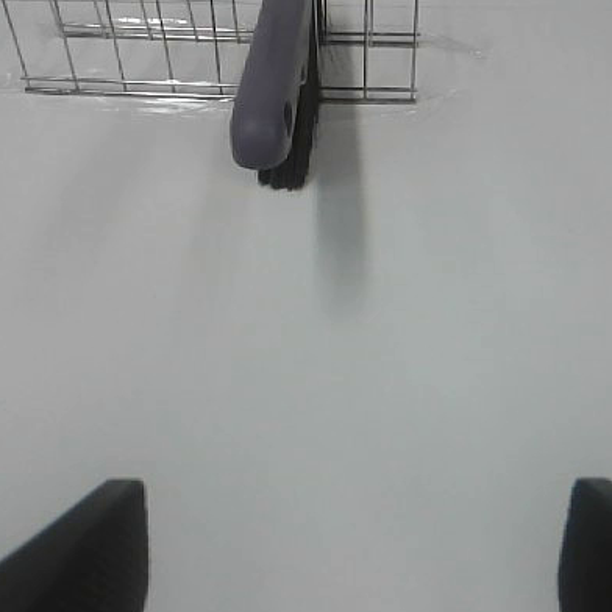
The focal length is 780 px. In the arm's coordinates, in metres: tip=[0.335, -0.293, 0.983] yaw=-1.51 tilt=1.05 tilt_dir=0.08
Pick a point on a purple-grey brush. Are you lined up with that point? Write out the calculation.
Purple-grey brush: pixel (275, 88)
Where the gripper would land if lowered vertically: below the image
Gap right in the image ≈ -0.036 m
Gap up in the image ≈ 0.277 m
Image right, in the arm's axes = (cos(yaw), sin(yaw)) = (cos(-1.51), sin(-1.51)) = (0.061, -0.998)
Image up, in the arm's axes = (-sin(yaw), cos(yaw)) = (0.998, 0.061)
Move = gap right × image right + gap up × image up = -0.036 × (0.061, -0.998) + 0.277 × (0.998, 0.061) = (0.274, 0.053) m
New position = tip + move = (0.335, -0.293) + (0.274, 0.053) = (0.609, -0.240) m
Length of the move = √(0.274² + 0.053²) = 0.279 m
Lined up (within 0.02 m)? 0.279 ≥ 0.02, so no
